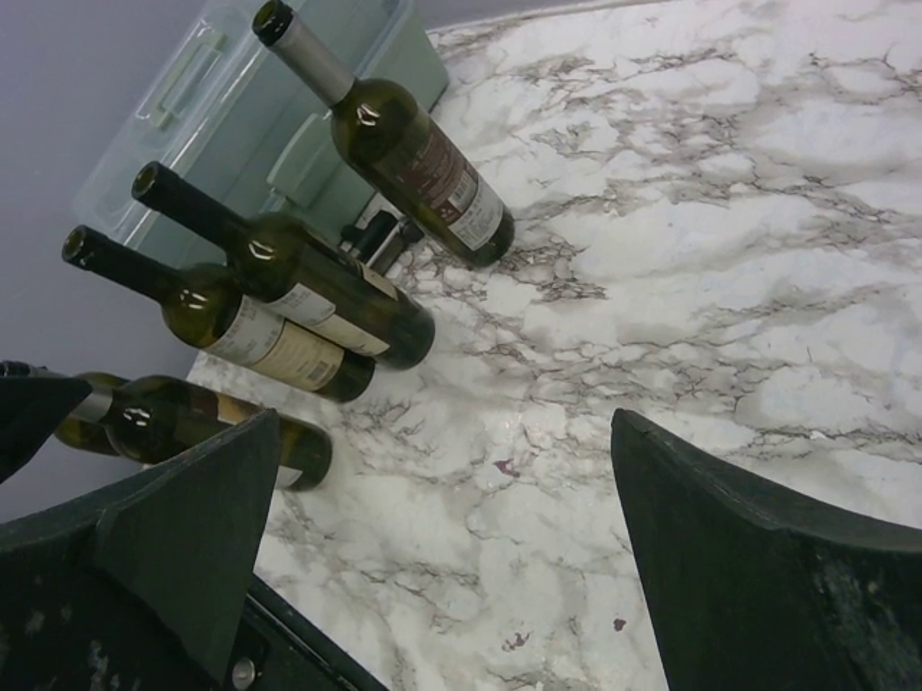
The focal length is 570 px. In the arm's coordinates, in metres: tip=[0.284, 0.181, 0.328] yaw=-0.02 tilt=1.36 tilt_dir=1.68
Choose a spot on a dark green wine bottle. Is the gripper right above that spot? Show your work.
Dark green wine bottle: at (385, 136)
Where the gripper would land: (687, 545)
Gap right in the image ≈ -0.129 m
Gap up in the image ≈ 0.278 m
Image right, in the arm's axes = (cos(yaw), sin(yaw)) = (cos(-0.02), sin(-0.02)) = (1.000, -0.020)
Image up, in the arm's axes = (-sin(yaw), cos(yaw)) = (0.020, 1.000)
Move = gap right × image right + gap up × image up = -0.129 × (1.000, -0.020) + 0.278 × (0.020, 1.000) = (-0.123, 0.281) m
New position = tip + move = (0.284, 0.181) + (-0.123, 0.281) = (0.161, 0.462) m
Length of the move = √((-0.123)² + 0.281²) = 0.307 m
Lined up (within 0.02 m)? 0.307 ≥ 0.02, so no
